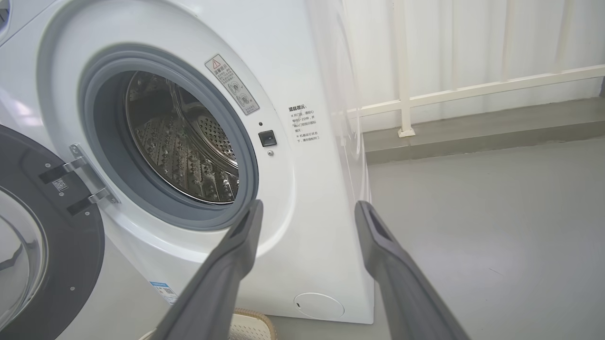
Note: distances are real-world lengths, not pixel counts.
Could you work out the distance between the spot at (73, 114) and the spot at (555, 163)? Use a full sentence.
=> The spot at (555, 163) lies at a distance from the spot at (73, 114) of about 128.2 cm.
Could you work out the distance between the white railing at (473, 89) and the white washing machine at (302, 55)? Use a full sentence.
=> The white washing machine at (302, 55) lies at a distance from the white railing at (473, 89) of about 98.8 cm.
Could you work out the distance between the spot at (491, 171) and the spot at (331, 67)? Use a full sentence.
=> The spot at (331, 67) lies at a distance from the spot at (491, 171) of about 83.4 cm.
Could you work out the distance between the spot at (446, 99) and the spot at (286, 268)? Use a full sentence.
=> The spot at (286, 268) lies at a distance from the spot at (446, 99) of about 95.0 cm.
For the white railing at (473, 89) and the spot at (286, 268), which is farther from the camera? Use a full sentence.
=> Out of the white railing at (473, 89) and the spot at (286, 268), the one further from the camera is the white railing at (473, 89).
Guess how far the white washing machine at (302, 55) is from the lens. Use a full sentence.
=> The depth of the white washing machine at (302, 55) is 23.1 cm.
